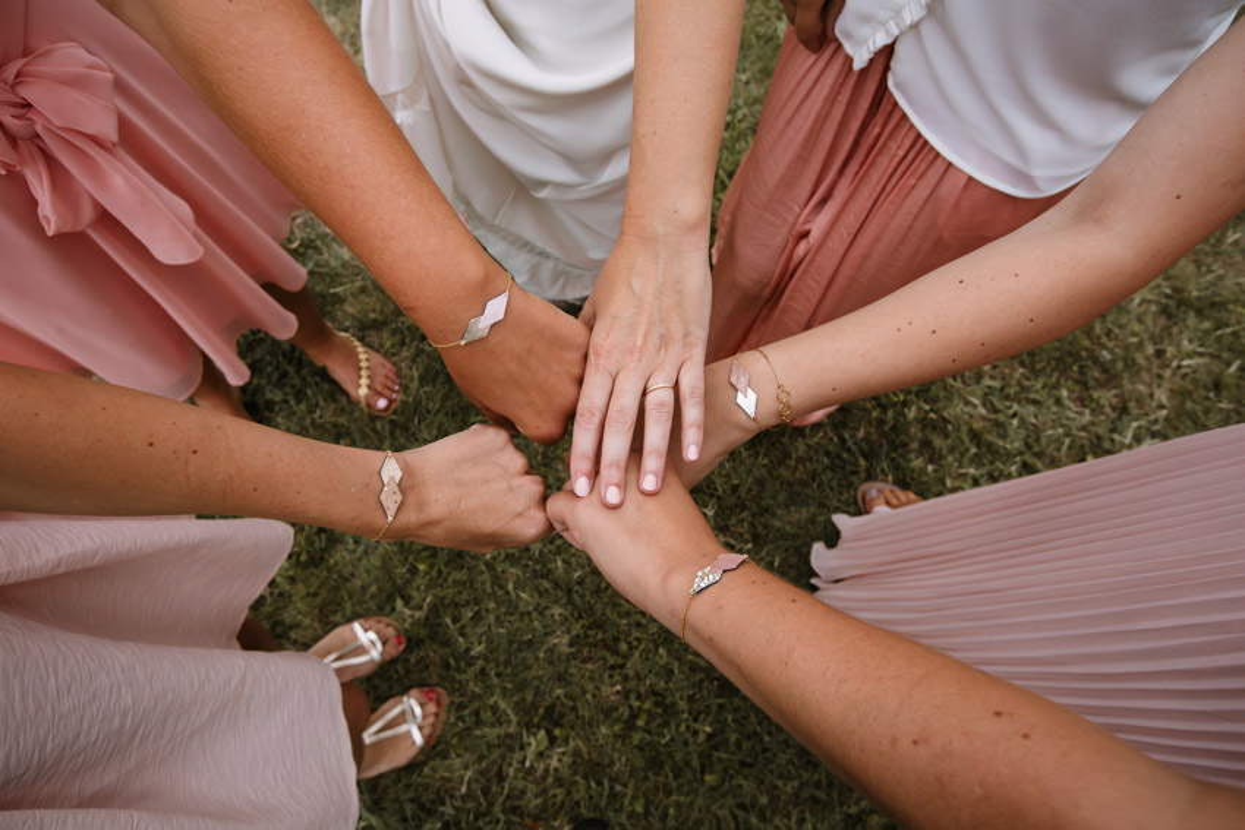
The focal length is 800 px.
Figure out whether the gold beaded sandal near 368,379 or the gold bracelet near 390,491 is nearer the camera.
gold bracelet
